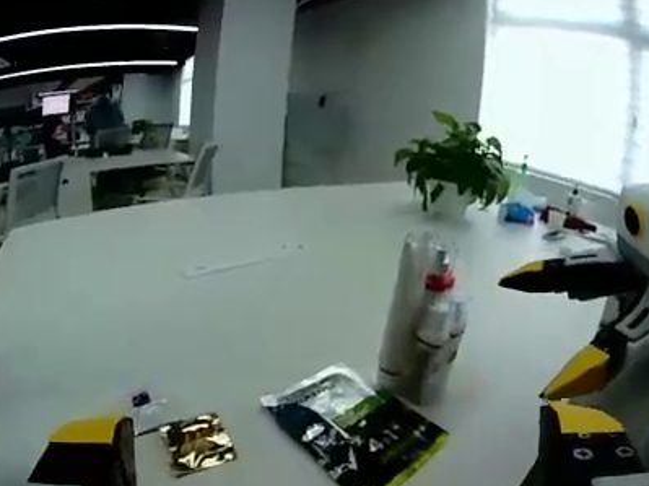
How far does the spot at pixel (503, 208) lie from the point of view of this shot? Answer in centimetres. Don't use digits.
One hundred twenty-two centimetres
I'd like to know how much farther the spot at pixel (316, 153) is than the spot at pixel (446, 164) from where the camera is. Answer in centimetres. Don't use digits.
Two hundred seventy-five centimetres
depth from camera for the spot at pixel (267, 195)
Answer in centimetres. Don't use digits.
One hundred eighteen centimetres
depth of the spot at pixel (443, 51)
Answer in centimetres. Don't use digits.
Two hundred forty-five centimetres
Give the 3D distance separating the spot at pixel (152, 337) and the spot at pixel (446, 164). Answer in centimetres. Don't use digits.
Ninety-five centimetres
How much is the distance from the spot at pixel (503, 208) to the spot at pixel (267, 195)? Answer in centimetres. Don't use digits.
Ninety centimetres
